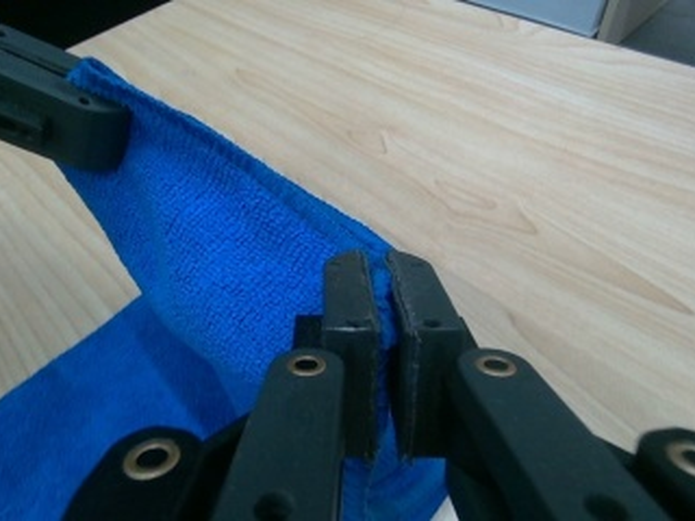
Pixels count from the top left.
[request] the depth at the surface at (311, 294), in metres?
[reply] 0.108
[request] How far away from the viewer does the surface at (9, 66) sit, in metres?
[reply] 0.119
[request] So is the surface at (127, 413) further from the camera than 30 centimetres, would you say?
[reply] no
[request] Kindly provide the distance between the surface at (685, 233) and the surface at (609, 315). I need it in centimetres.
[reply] 6.6
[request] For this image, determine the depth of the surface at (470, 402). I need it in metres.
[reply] 0.064
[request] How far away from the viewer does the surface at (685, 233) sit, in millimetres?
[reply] 229
